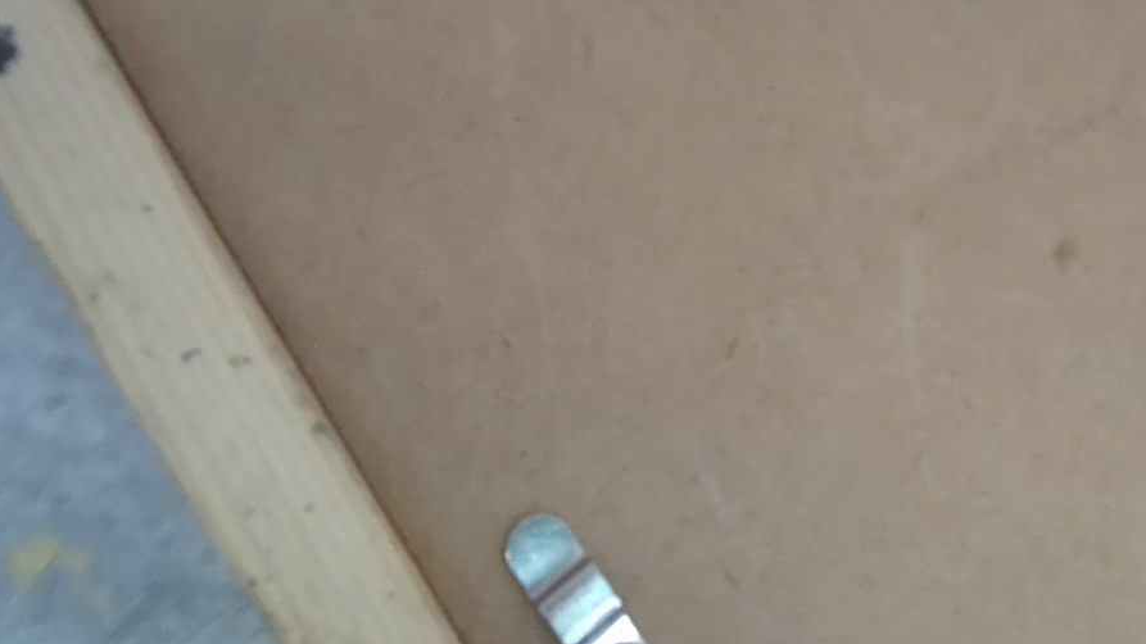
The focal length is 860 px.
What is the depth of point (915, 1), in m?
0.11
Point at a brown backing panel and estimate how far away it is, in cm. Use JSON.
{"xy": [1114, 250], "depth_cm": 11.5}
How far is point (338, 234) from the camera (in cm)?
9.9
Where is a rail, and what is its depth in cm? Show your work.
Location: (180, 344)
Endpoints: (156, 445), (294, 363)
Span in pixels = sqrt((294 - 156)^2 + (445 - 363)^2) = 161 px
Actual span ≈ 1.4 cm
Distance from the camera = focal length * actual span / span in pixels = 860 * 1.4 / 161 = 7.5 cm
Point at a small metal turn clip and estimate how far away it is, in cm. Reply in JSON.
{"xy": [588, 616], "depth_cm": 10.1}
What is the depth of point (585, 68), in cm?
10.5
